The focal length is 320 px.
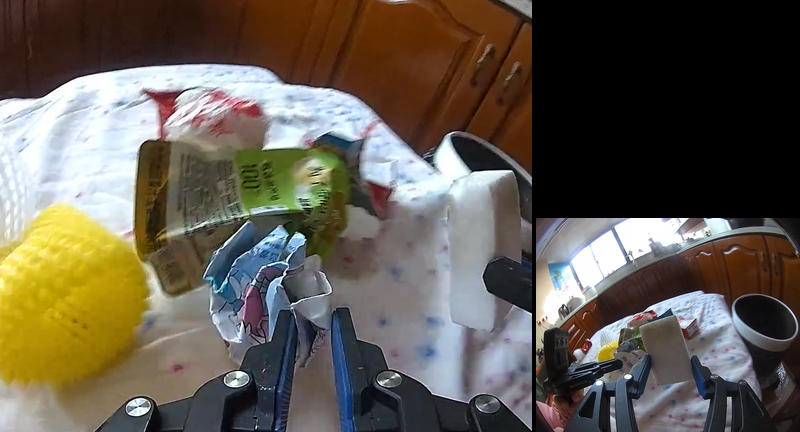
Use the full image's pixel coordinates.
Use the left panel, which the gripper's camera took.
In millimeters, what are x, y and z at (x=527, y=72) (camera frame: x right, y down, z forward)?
(517, -310, 452)

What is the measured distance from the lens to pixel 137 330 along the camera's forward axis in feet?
0.509

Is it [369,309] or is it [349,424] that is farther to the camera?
[369,309]

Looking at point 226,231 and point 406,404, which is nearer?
point 406,404

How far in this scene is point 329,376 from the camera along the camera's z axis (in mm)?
155

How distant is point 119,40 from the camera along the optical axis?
47.21 inches

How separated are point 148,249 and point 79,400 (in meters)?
0.085

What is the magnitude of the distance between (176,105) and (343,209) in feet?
0.439

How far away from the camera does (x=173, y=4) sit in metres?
1.238

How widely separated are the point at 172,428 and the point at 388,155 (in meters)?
0.330

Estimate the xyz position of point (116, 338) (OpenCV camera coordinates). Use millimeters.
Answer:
(-72, 55, 133)

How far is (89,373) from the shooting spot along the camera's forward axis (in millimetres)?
128

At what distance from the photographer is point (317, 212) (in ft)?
0.510

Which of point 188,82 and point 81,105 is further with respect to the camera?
point 188,82

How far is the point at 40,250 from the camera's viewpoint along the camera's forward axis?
4.26 inches

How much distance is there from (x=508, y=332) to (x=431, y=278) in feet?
0.270

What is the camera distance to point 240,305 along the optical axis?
123mm
